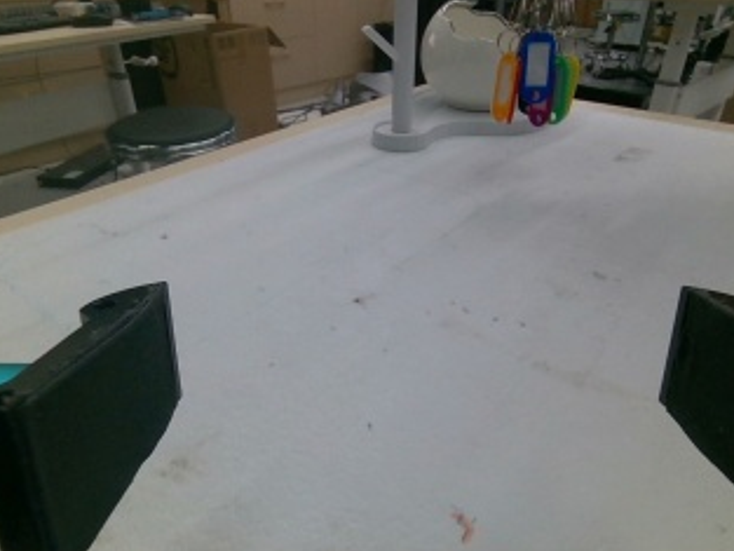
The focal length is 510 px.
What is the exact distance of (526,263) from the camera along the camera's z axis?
12.60 inches

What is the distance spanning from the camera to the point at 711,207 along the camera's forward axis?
38.9cm

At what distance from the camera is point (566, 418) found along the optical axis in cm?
21.4

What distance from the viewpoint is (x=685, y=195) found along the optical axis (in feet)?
1.33

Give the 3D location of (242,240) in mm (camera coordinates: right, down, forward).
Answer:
(-85, -24, 348)

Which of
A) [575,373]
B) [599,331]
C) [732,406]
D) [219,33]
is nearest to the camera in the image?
[732,406]

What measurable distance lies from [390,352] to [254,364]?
0.216 ft

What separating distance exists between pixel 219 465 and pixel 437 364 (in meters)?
0.11

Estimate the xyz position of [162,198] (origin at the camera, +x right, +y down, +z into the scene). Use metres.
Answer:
(-0.164, -0.062, 0.409)

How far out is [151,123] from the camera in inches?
49.55

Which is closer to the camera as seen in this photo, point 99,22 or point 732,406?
point 732,406

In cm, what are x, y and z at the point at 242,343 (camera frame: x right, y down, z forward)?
(-6.3, 3.4, 25.7)

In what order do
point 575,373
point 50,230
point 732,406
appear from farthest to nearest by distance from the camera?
1. point 50,230
2. point 575,373
3. point 732,406

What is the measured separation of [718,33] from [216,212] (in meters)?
3.02

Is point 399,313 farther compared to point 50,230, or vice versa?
point 50,230

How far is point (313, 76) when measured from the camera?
2.97 meters

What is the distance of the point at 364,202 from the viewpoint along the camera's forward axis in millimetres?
398

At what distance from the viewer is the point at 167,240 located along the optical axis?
34.9 cm

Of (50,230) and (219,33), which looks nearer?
(50,230)

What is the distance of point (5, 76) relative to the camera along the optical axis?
5.586 feet

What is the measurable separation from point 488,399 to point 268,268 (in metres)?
0.16

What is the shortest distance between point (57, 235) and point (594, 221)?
0.38 meters

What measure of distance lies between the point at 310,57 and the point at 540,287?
2.93 meters
